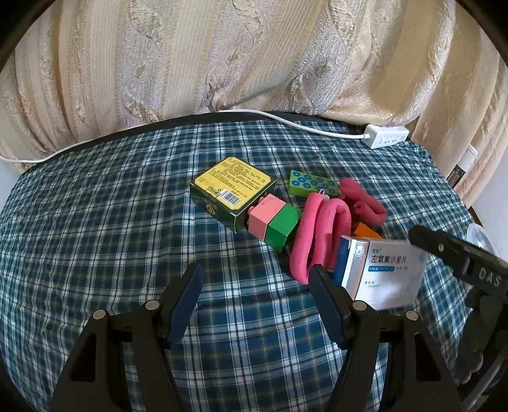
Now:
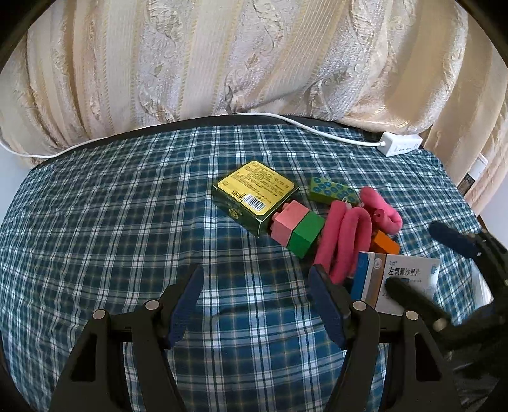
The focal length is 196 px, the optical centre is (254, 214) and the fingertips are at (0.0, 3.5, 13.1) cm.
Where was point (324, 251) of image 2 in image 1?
[301, 244]
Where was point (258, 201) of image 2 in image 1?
[233, 196]
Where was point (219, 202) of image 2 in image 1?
[197, 199]
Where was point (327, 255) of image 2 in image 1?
[305, 248]
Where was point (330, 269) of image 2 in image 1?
[308, 262]
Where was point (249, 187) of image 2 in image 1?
[225, 182]
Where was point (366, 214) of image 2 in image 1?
[344, 205]
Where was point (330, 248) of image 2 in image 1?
[308, 241]
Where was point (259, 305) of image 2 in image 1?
[236, 300]
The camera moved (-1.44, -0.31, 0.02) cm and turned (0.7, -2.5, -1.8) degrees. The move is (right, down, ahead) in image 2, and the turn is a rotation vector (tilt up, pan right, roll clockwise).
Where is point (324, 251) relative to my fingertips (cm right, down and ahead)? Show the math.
Same point in image 1: (301, 244)
Lens distortion: too large to triangulate
Estimated depth ≈ 15.3 cm
Right of the camera ≈ 5.8 cm
Down from the camera ≈ 3.1 cm
From the fingertips = (right, down, depth) − fingertips = (5.8, 3.1, 15.3) − (0.0, 3.5, 13.1) = (5.8, -0.4, 2.2) cm
Between the fingers? no
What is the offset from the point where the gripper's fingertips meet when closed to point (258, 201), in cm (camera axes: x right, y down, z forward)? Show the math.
Same point in image 1: (233, 196)
Lens distortion: small
With the camera's turn undone = (233, 196) rotated by (-0.7, 2.5, 1.8) degrees = (242, 198)
Shift in x = 242 − 258 = -16 px
Pixels from centre = 242 − 254 = -12 px
Depth = (focal length × move right − pixels from centre × move ahead) ÷ shift = (196 × (-1.44) − (-12) × 0.02) ÷ (-16) = (-282.24 − (-0.24)) ÷ (-16) = -282 ÷ (-16) = 17.6 cm
Right of the camera = (x − centre x) × depth ÷ focal length = (258 − 254) × 17.6 ÷ 196 = 0.4 cm
Down from the camera = (y − centre y) × depth ÷ focal length = (201 − 214) × 17.6 ÷ 196 = -1.2 cm
From the fingertips = (right, down, depth) − fingertips = (0.4, -1.2, 17.6) − (0.0, 3.5, 13.1) = (0.4, -4.7, 4.5) cm
Between the fingers? no
